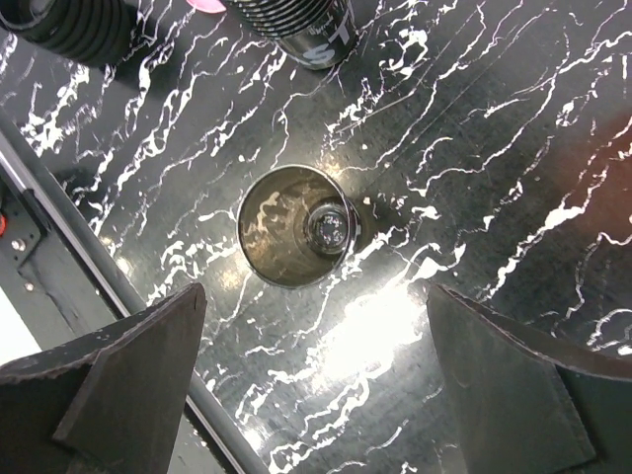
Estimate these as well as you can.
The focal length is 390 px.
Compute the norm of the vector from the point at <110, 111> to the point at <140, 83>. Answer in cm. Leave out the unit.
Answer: 5.2
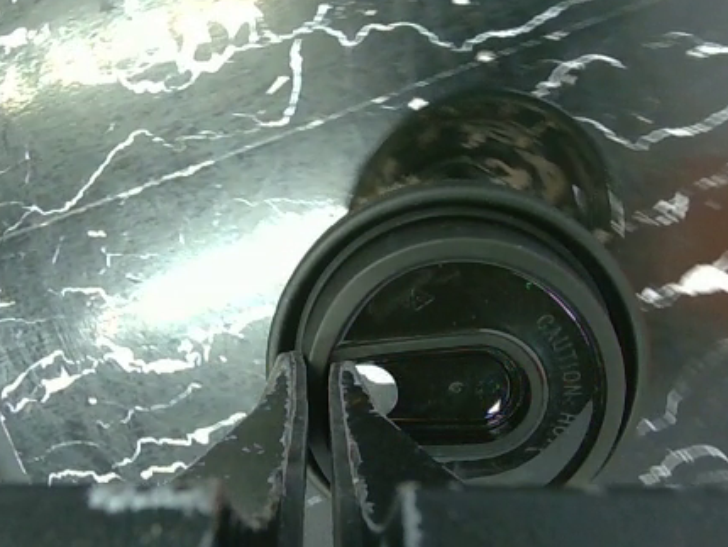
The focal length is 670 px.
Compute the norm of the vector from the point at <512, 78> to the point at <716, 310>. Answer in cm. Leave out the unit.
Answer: 14.2
